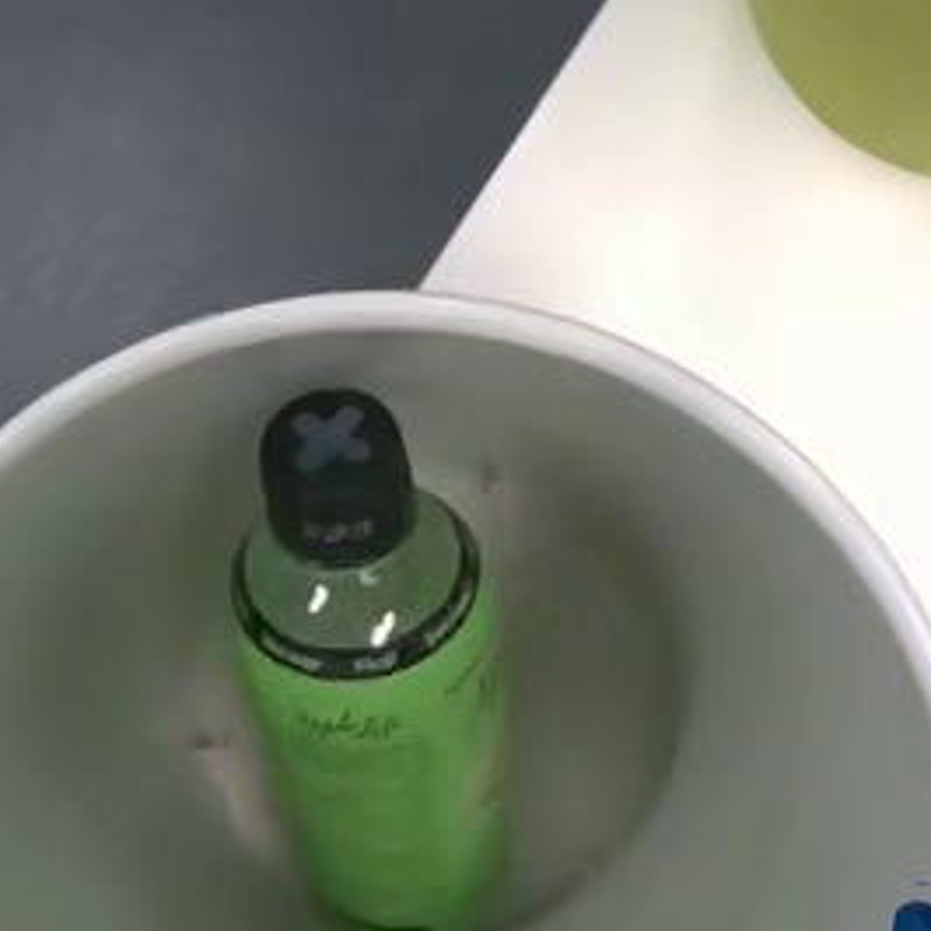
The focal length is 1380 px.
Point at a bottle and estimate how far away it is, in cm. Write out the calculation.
Pixel: (372, 670)
Edge pixels: (245, 684), (499, 658)
Span in pixels = sqrt((499 - 245)**2 + (684 - 658)**2) = 255 px
True span ~ 5.9 cm
Depth = focal length * true span / span in pixels = 1380 * 5.9 / 255 = 31.9 cm
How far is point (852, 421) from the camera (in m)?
0.45
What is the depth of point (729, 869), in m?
0.36
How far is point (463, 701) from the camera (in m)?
0.32
